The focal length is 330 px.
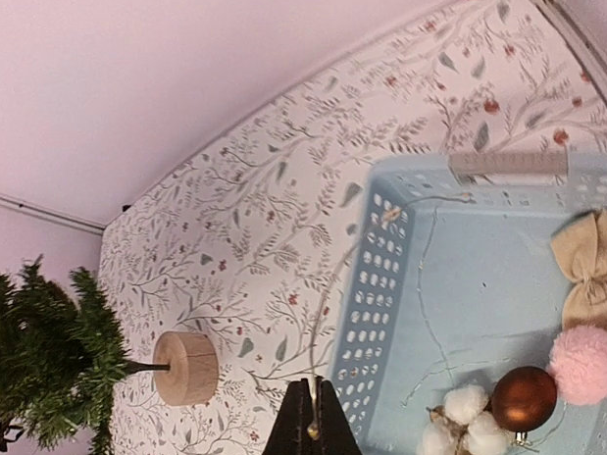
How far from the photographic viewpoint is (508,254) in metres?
0.234

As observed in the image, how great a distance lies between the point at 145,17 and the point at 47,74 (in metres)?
0.210

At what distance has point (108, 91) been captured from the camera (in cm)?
45.5

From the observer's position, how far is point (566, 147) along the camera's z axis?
0.716 feet

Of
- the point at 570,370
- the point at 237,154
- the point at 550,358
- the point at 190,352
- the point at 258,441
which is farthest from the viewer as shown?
the point at 237,154

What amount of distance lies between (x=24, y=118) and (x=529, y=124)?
775 millimetres

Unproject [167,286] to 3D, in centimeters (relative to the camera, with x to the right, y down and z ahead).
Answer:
(-24.2, 10.6, 55.5)

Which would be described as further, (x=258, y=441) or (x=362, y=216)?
(x=258, y=441)

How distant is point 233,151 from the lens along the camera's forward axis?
0.519 metres

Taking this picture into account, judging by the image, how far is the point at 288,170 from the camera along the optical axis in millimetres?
425

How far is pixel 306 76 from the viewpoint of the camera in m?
0.466

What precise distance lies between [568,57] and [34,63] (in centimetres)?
69.6

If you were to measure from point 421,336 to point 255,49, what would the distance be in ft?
1.367

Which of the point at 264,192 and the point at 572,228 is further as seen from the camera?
the point at 264,192

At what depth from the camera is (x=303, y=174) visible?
1.336ft

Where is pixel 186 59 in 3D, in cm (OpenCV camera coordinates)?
(-17.0, -24.4, 42.4)

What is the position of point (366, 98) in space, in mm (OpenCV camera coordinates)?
(74, -153, 372)

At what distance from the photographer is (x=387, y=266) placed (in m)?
0.265

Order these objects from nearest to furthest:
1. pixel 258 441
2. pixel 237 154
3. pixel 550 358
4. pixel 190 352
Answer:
1. pixel 550 358
2. pixel 258 441
3. pixel 190 352
4. pixel 237 154

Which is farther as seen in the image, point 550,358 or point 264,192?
point 264,192

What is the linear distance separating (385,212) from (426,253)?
0.061 m

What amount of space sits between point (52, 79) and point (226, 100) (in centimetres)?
30.5

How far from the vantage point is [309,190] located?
394 millimetres
